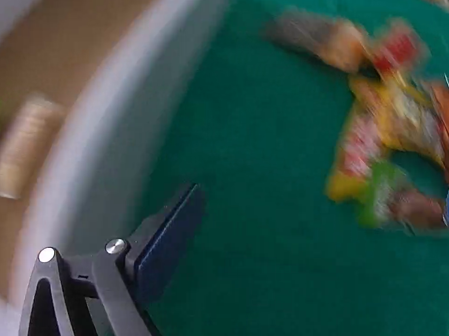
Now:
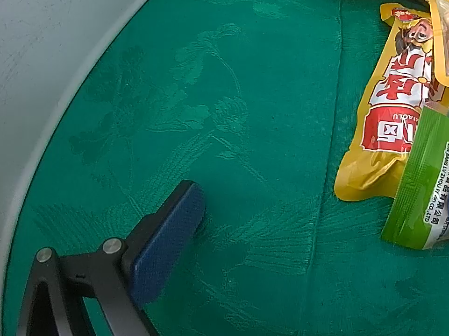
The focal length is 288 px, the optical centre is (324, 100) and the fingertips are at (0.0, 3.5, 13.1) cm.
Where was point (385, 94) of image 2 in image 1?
[353, 145]
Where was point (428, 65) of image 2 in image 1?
[377, 129]
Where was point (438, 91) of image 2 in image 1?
[382, 144]
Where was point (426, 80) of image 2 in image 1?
[375, 139]
